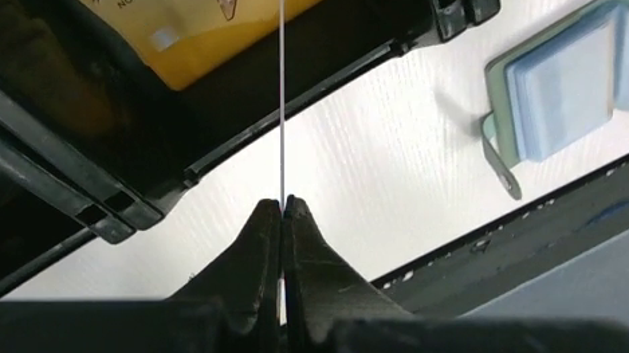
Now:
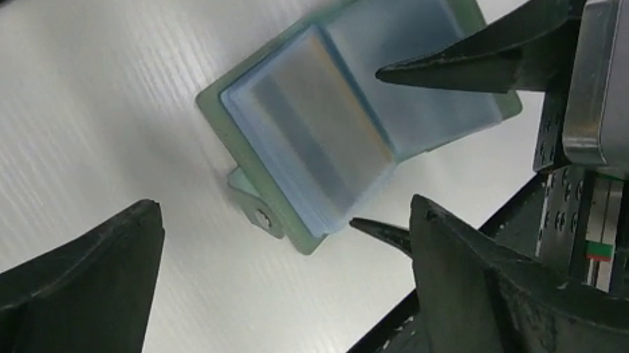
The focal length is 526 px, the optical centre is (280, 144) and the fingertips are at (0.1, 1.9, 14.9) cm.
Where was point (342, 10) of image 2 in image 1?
out of view
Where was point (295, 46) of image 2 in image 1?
[592, 32]
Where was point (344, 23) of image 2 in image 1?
out of view
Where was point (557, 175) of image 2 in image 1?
out of view
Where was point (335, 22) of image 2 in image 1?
out of view
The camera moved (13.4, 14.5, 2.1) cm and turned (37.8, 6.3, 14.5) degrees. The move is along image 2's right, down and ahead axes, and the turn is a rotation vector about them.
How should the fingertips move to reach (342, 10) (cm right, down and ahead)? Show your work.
In image 1: out of view, so can't triangulate
Depth by eye ~ 27.0 cm
Right of the camera = (x - centre x) * depth / focal length = (342 - 280) * 27.0 / 526 = 3.2 cm
Down from the camera = (y - centre y) * depth / focal length = (10 - 144) * 27.0 / 526 = -6.9 cm
From the fingertips = (right, down, depth) - fingertips = (3.2, -6.9, 27.0) - (0.1, 1.9, 14.9) = (3.1, -8.8, 12.1) cm
Would closing now pinch that exact spot? no
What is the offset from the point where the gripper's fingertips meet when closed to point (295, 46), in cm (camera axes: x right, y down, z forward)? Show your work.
In image 1: (592, 32)
Lens distortion: small
Without the rotation = (592, 32) rotated by (-37.8, -6.3, -14.5) degrees = (535, 319)
Shift in y = 319 - 46 = 273 px
Pixels from centre = 319 - 144 = 175 px
Depth = (focal length * move down - pixels from centre * move ahead) / shift = (526 * 14.5 - 175 * 2.1) / 273 = (7627 - 367.5) / 273 = 7259.5 / 273 = 26.6 cm
Right of the camera = (x - centre x) * depth / focal length = (295 - 280) * 26.6 / 526 = 0.8 cm
Down from the camera = (y - centre y) * depth / focal length = (46 - 144) * 26.6 / 526 = -5.0 cm
From the fingertips = (right, down, depth) - fingertips = (0.8, -5.0, 26.6) - (0.1, 1.9, 14.9) = (0.7, -6.9, 11.7) cm
Would closing now pinch that exact spot? no
